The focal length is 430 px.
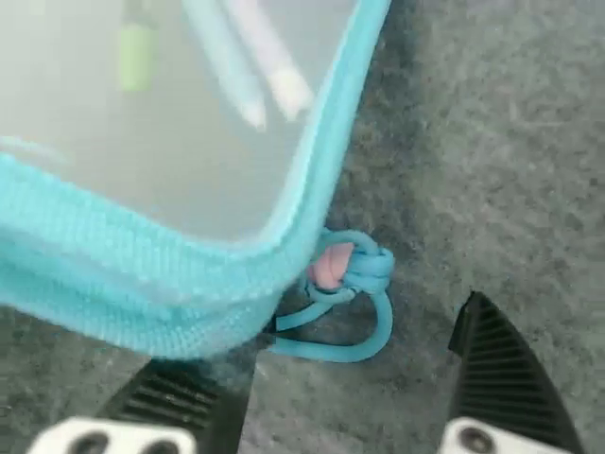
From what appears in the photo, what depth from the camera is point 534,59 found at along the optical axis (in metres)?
0.191

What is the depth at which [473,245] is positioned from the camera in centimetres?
17.2

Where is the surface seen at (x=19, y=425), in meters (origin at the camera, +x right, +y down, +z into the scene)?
(-0.109, 0.074, 0.158)

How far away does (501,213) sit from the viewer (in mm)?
175

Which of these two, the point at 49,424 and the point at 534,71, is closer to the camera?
the point at 49,424

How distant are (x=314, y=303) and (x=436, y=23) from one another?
138 mm

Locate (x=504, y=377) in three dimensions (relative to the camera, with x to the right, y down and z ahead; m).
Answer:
(0.042, 0.033, 0.093)

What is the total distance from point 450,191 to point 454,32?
0.248 ft

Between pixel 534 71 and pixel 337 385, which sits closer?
pixel 337 385

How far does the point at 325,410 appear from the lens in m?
0.159

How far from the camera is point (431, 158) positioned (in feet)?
0.591

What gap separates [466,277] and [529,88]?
9.0 cm

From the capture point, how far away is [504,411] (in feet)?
0.276

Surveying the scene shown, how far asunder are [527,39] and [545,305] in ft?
0.389

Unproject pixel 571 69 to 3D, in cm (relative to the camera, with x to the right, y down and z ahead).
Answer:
(11.6, -7.0, 19.0)

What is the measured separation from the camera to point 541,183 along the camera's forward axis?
0.177m

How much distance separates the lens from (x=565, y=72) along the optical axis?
0.621 ft

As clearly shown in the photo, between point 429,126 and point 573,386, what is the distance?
11.6 cm

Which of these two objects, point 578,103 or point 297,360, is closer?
point 297,360

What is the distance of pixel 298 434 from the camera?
0.157 meters

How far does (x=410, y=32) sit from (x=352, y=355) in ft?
0.470
